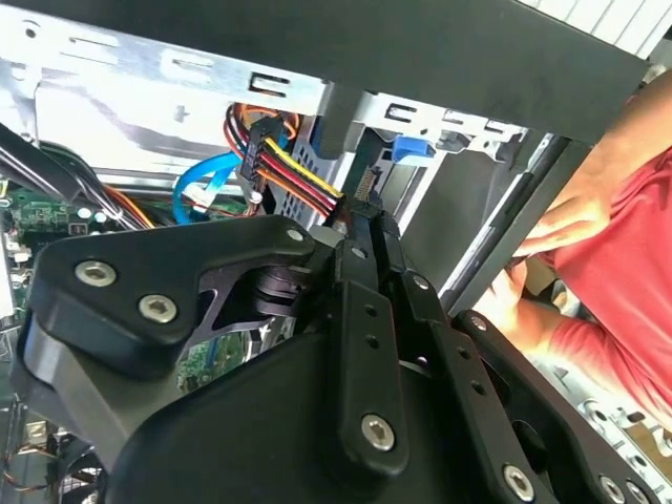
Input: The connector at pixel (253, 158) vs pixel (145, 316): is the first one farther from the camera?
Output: yes
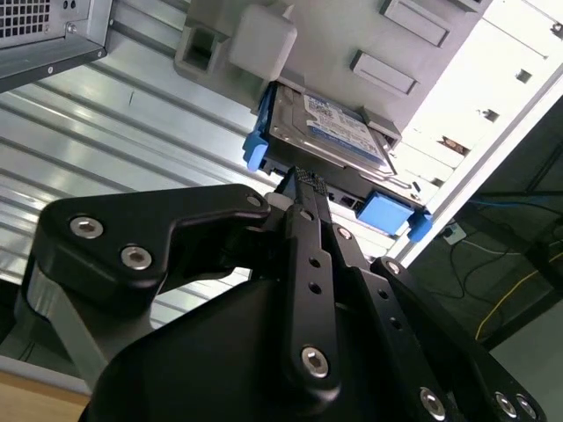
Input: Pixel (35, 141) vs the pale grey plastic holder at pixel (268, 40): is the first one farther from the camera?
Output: yes
